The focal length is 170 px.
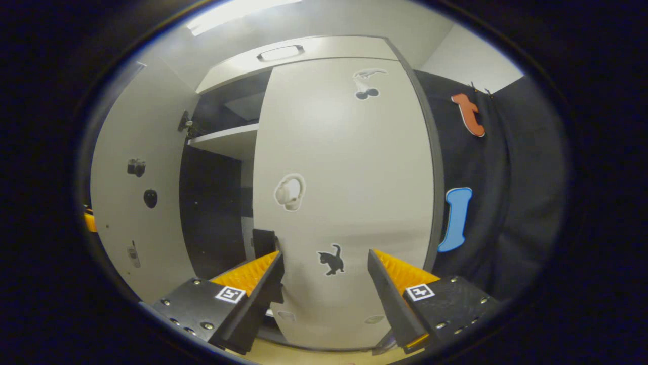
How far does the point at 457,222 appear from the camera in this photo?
0.481 metres

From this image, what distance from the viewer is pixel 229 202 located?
0.475m

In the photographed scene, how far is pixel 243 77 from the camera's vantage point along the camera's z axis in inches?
10.06

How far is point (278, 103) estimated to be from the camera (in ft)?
0.733

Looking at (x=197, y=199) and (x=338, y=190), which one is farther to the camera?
(x=197, y=199)

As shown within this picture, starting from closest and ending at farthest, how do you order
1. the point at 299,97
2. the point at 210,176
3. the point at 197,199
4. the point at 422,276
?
1. the point at 422,276
2. the point at 299,97
3. the point at 197,199
4. the point at 210,176

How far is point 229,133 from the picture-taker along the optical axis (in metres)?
0.276

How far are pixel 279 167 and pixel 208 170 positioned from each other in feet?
1.028

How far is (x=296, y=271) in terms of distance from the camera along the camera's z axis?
20.7 centimetres

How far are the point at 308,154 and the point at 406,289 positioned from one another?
196 millimetres

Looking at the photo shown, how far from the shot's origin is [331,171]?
0.206 metres

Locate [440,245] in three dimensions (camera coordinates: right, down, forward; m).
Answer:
(0.471, 0.275, 0.499)

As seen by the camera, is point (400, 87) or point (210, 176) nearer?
point (400, 87)

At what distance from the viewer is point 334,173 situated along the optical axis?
20.5cm

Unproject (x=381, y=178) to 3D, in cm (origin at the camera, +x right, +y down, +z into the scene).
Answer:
(7.3, -1.1, 19.7)

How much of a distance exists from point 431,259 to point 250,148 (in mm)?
473

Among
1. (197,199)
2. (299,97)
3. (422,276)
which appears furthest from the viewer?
(197,199)

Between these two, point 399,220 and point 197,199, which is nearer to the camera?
point 399,220

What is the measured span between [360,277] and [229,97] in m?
0.538

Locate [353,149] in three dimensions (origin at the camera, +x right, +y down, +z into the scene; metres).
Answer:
(0.038, -0.053, 0.203)

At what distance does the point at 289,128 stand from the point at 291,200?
115 mm

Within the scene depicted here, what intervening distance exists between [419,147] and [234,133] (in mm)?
327

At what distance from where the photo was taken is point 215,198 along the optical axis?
1.328ft
